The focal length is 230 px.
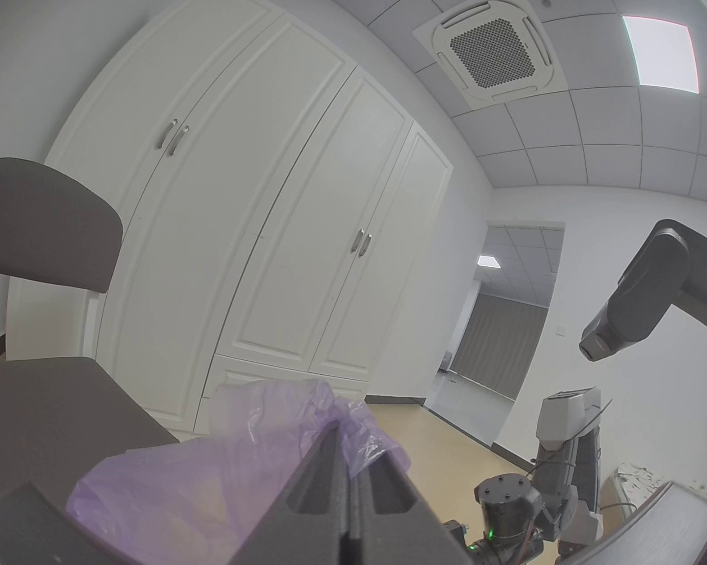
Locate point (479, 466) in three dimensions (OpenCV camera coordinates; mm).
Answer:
(1006, 1410, 1348)

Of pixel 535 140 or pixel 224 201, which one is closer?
pixel 224 201

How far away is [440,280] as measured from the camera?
2.30m

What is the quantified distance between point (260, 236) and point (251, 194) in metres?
0.14

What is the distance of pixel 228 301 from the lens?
2.395ft

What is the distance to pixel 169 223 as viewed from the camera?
1.928 feet

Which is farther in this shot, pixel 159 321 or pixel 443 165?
pixel 443 165

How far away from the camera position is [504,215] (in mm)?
2558

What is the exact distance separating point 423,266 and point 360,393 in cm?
134.2

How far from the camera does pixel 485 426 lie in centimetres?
234.8

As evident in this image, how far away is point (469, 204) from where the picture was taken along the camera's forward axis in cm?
245.3

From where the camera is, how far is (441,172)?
4.104 feet

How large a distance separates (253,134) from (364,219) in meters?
0.55

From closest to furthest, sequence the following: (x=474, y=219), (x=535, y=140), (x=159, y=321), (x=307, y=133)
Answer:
1. (x=159, y=321)
2. (x=307, y=133)
3. (x=535, y=140)
4. (x=474, y=219)

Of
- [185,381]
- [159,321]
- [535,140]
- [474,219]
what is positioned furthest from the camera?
[474,219]

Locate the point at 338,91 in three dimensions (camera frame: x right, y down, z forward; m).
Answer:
(-0.057, -0.804, 0.825)

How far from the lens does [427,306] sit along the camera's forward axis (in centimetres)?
224.5

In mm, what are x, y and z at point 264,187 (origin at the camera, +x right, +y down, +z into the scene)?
(-302, -328, 743)

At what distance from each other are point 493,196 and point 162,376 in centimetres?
361.1

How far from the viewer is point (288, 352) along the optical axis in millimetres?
886

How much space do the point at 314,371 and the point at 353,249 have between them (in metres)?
0.56

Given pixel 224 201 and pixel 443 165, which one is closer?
pixel 224 201

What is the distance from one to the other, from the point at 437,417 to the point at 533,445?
105.3 centimetres
